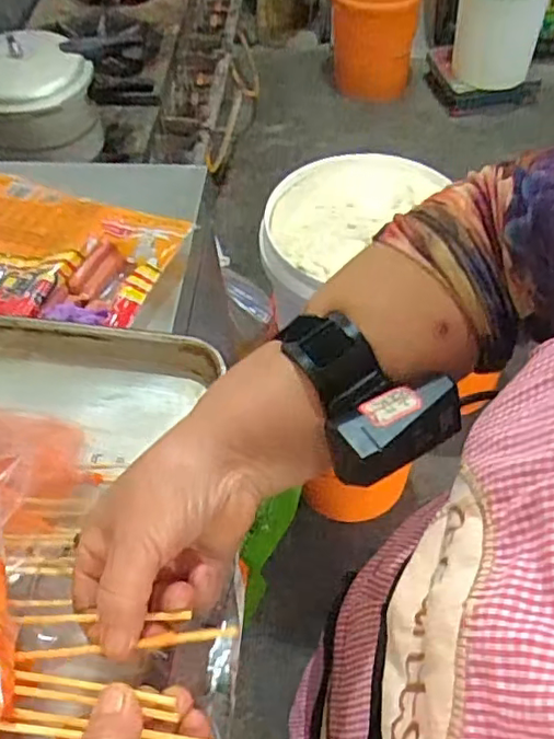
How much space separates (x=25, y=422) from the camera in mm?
425

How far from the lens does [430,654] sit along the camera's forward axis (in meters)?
0.236

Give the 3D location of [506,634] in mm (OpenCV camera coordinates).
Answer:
(77, 89, 207)

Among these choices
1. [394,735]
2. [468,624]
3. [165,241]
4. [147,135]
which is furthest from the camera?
[147,135]

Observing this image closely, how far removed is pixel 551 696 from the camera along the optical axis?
0.183 metres

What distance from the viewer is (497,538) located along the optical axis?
0.241 meters

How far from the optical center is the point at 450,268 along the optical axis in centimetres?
33.6

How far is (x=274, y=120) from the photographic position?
2.459 metres

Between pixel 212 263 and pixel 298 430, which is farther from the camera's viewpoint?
pixel 212 263

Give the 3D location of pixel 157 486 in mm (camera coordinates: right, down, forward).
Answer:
(-54, 54, 298)

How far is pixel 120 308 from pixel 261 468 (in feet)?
1.435

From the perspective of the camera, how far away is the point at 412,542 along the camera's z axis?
1.264ft

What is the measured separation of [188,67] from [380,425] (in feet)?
6.295

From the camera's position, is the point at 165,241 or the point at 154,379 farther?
the point at 165,241

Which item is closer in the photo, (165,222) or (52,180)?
(165,222)

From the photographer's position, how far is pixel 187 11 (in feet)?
7.060

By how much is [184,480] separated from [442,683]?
0.144 m

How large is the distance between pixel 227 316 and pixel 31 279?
27.13 inches

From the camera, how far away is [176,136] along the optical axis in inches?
72.91

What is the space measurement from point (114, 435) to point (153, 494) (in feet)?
0.503

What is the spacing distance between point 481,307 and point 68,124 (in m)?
1.430

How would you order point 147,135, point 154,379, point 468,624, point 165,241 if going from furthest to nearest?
point 147,135, point 165,241, point 154,379, point 468,624

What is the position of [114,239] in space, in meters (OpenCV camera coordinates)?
(-0.186, -0.147, 0.797)
